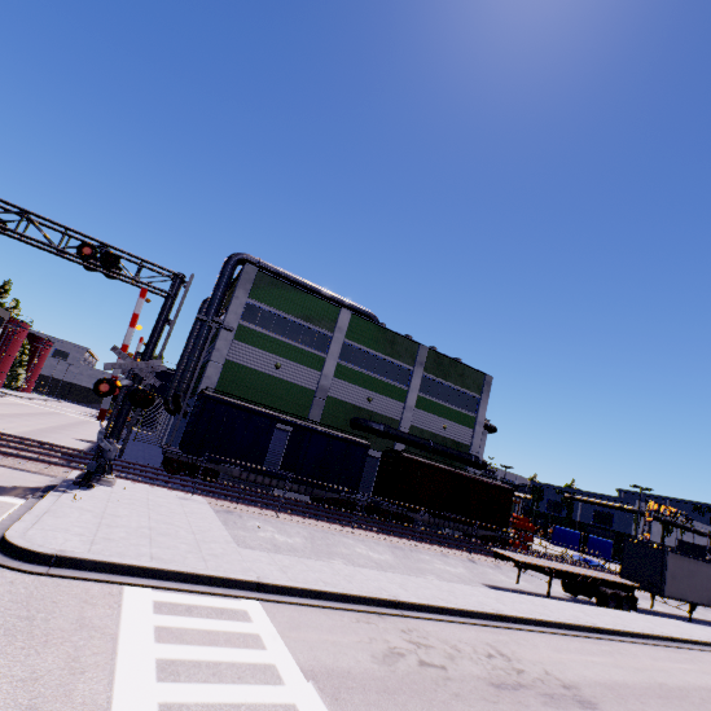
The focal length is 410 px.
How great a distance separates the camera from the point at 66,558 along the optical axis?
8124 millimetres

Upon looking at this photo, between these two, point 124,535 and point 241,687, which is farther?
point 124,535

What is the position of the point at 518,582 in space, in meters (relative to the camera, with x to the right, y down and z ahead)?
(8.55, 11.90, 21.17)

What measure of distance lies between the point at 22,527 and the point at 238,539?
753 centimetres

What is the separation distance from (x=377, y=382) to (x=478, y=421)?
11280 millimetres

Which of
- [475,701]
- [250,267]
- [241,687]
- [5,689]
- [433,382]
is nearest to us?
[5,689]

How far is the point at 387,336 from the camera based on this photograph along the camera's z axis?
35.3 meters

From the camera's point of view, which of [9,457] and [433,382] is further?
[433,382]

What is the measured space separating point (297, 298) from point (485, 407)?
67.0 feet

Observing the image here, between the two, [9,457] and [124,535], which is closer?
[124,535]

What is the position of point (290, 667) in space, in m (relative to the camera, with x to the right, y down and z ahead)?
(-1.07, 5.20, 6.73)

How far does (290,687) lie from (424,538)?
2237cm

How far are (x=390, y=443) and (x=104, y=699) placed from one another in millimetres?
30054

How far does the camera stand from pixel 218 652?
6.61 m

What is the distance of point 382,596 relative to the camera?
1115 cm

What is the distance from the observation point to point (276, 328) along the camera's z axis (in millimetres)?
31076

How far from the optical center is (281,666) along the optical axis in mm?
6696

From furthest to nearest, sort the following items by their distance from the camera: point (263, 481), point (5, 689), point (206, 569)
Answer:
point (263, 481)
point (206, 569)
point (5, 689)

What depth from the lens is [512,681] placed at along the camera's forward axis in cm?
854

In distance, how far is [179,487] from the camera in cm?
1890

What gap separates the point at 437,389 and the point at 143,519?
93.0 feet

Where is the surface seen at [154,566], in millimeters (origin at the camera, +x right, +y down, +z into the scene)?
(-4288, 4538, 8790)

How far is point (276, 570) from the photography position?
36.0 feet
